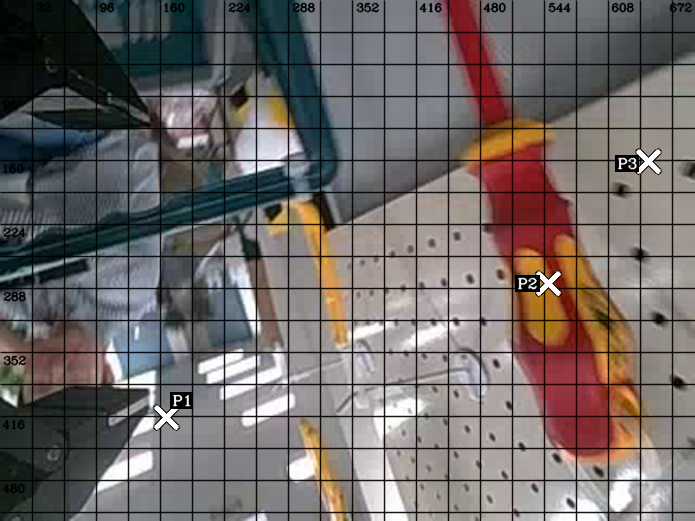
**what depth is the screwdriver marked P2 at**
~0.128 m

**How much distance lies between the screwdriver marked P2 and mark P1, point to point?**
~3.991 m

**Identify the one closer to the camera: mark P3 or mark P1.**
mark P3

